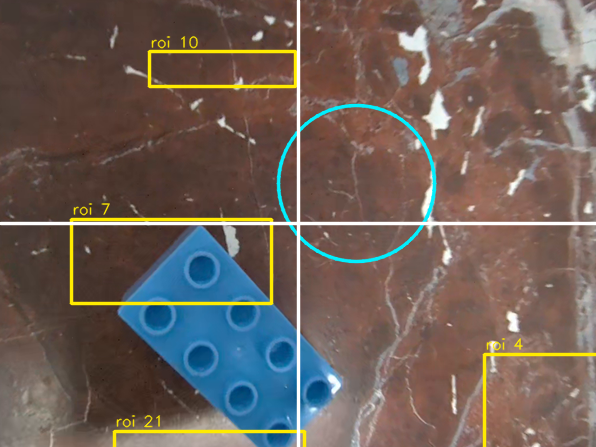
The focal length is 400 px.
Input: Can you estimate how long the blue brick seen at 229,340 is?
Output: 6.4 cm end to end.
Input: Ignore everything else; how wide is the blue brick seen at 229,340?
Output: 3.1 cm or so.
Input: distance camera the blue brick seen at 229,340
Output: Close to 11.2 cm.
